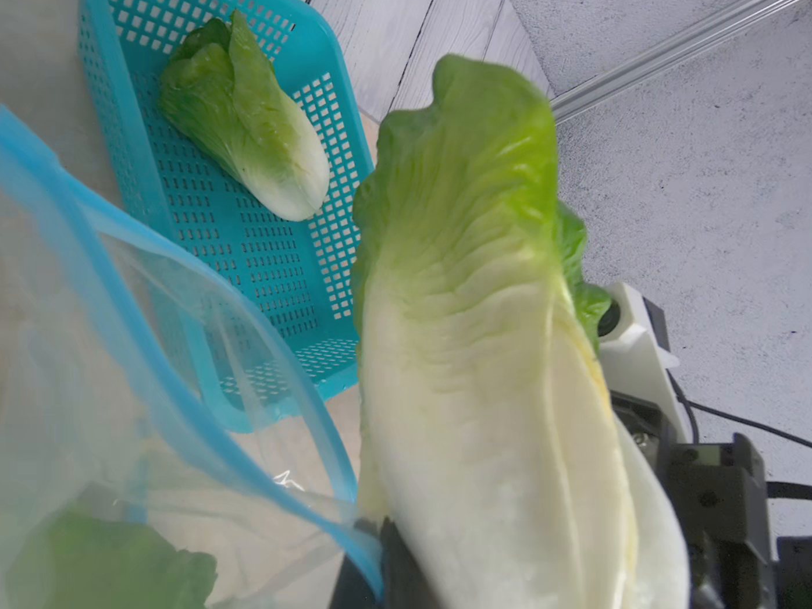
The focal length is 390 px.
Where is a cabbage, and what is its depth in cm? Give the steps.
Pixel: (223, 101)
Endpoints: (204, 152), (291, 99)
Apparent span = √((291 − 204)² + (152 − 99)²) = 102 px
Physical span ≈ 8.5 cm
Depth = focal length × physical span ÷ apparent span = 390 × 8.5 ÷ 102 = 32.5 cm
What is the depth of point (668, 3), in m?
0.548
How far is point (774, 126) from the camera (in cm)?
55.4
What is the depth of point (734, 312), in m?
0.569
